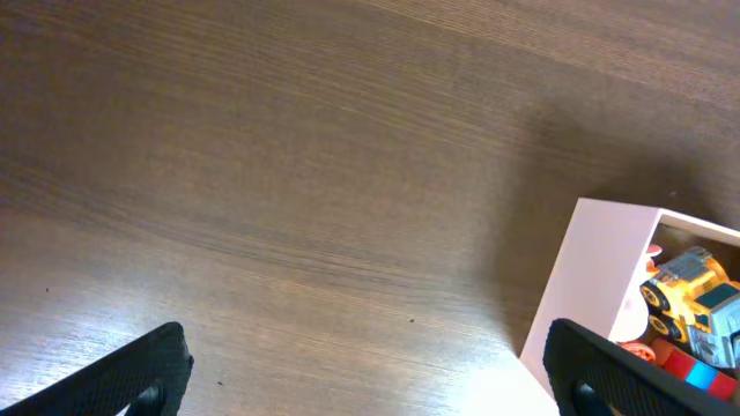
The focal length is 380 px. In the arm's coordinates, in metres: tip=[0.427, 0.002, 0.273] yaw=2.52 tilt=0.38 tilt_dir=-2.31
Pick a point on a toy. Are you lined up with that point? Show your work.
Toy: at (689, 294)
Spot straight below the gripper: (357, 219)
Offset right in the image: about 0.301 m
Offset up in the image: about -0.060 m
Image right, in the arm's axes = (cos(yaw), sin(yaw)) = (cos(2.52), sin(2.52)) = (-0.813, 0.582)
Image up, in the arm's axes = (-sin(yaw), cos(yaw)) = (-0.582, -0.813)
Move = offset right * image right + offset up * image up = 0.301 * (-0.813, 0.582) + (-0.060) * (-0.582, -0.813) = (-0.210, 0.224) m
Target = tip + move = (0.427, 0.002) + (-0.210, 0.224) = (0.217, 0.226) m
Length of the move = sqrt((-0.210)^2 + 0.224^2) = 0.307 m
Lined up (within 0.02 m)? 0.307 >= 0.02, so no
